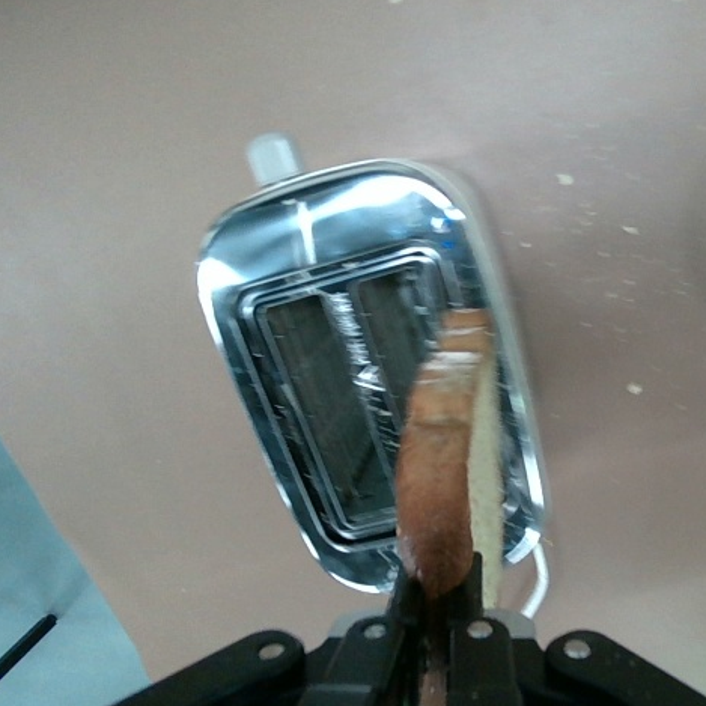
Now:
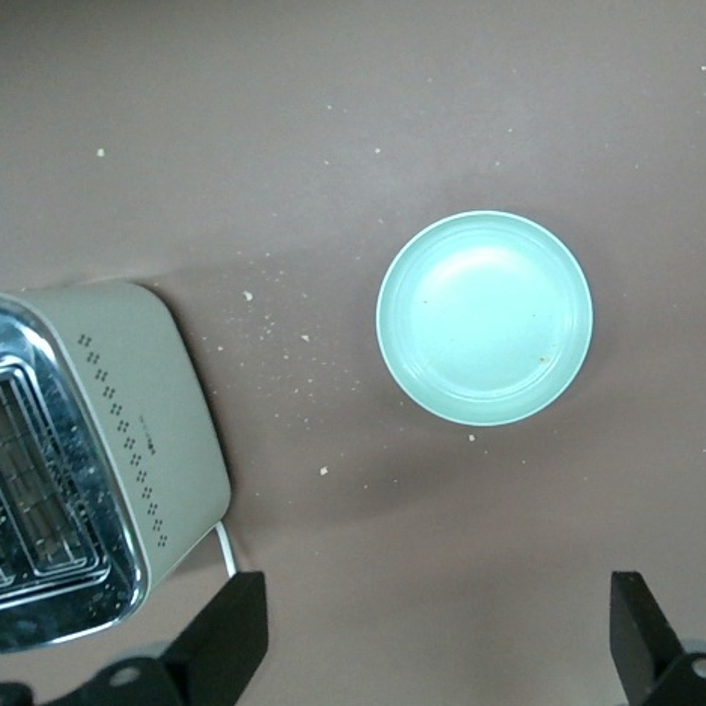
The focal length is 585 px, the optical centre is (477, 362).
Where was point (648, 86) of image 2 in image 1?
out of view
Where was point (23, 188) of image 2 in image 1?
[302, 50]
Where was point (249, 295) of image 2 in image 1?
[565, 179]
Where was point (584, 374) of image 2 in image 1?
out of view
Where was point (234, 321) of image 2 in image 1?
[544, 211]
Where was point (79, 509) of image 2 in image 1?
hidden
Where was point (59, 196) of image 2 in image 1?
[343, 58]
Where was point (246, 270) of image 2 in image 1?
[564, 146]
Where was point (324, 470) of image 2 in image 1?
[634, 388]
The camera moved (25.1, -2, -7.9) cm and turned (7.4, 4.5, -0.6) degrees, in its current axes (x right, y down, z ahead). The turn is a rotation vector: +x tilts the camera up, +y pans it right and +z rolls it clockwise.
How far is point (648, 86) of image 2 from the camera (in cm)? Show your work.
In image 1: out of view, so can't triangulate
Estimated depth ≈ 52.8 cm
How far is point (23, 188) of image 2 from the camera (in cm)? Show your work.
In image 1: (302, 50)
Lens distortion: small
With the camera's turn undone = (302, 50) rotated by (-7.4, -4.5, 0.6) degrees = (265, 133)
Parallax in x = 265 − 23 = 242 px
Pixels from centre = 265 − 477 = -212 px
Depth = (focal length × move right − pixels from centre × move ahead) / parallax = (585 × 25.1 − (-212) × (-7.9)) / 242 = (14683.5 − 1674.8) / 242 = 13008.7 / 242 = 53.8 cm
